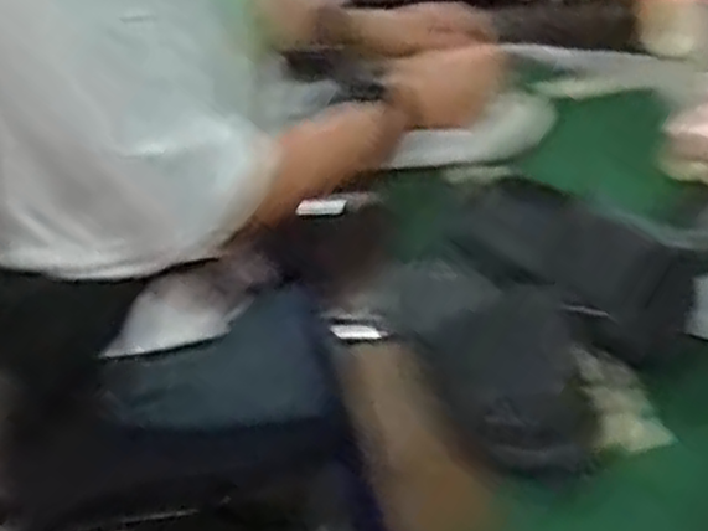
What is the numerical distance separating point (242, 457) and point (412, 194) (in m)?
0.340

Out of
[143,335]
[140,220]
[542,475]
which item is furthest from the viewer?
[143,335]

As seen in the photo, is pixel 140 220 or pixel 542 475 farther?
pixel 140 220

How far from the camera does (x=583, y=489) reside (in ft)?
2.002

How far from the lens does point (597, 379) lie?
684 millimetres

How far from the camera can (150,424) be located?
1.004m

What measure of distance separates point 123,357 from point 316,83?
33.0cm

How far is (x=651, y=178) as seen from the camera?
87.6cm

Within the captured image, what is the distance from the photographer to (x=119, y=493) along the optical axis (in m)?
1.024

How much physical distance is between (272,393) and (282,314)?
0.091 meters

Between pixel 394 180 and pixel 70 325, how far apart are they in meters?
0.344

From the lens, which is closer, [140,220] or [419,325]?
[419,325]

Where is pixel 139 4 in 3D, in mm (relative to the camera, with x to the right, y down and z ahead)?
(-166, -206, 768)

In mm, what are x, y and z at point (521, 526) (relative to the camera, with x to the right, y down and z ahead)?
(107, 165, 601)

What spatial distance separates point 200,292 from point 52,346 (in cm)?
15.1

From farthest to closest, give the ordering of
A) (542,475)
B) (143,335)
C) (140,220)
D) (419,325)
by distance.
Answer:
(143,335)
(140,220)
(419,325)
(542,475)

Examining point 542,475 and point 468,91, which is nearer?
point 542,475

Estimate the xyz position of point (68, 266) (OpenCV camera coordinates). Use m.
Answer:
(-0.263, -0.001, 0.936)

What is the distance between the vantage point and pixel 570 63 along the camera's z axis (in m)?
1.024

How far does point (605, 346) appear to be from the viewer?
70.2 cm

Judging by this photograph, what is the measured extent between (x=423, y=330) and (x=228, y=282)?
292 mm

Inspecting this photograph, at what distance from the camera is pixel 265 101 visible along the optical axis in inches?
37.44

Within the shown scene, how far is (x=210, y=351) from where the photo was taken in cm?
98.9
